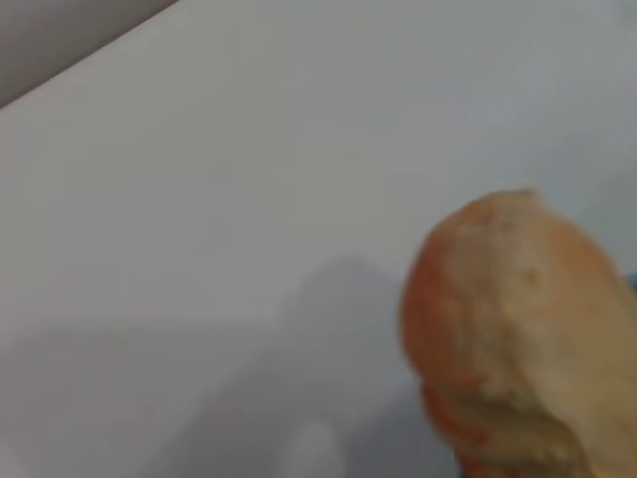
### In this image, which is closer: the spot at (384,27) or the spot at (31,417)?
The spot at (31,417).

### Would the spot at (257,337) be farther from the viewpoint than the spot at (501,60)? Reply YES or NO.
NO.

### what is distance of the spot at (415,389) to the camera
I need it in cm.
25.9 centimeters.

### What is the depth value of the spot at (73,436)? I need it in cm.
24.1 centimeters.

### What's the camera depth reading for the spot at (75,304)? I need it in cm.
26.3 centimeters.

